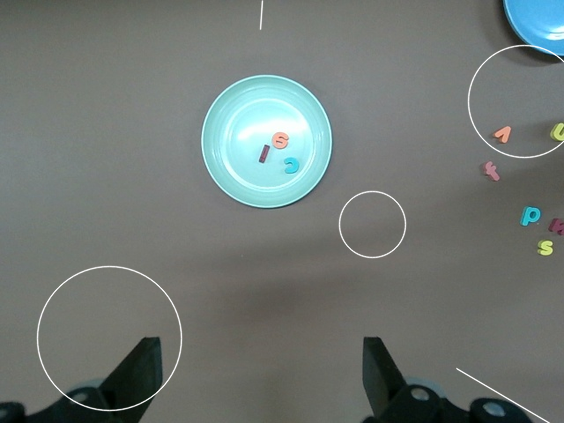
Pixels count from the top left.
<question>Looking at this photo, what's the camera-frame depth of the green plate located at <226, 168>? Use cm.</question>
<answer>53.3</answer>
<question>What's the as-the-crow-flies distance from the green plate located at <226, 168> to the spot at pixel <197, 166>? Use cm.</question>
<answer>4.9</answer>
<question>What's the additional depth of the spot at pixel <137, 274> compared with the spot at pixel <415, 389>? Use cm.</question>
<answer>46.3</answer>
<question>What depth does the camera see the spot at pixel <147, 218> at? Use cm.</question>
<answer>55.7</answer>
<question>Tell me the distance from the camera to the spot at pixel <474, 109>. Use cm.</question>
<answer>53.4</answer>
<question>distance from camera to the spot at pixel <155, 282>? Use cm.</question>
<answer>57.1</answer>
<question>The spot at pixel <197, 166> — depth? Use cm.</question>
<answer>54.6</answer>
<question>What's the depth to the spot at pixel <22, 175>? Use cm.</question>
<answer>54.9</answer>
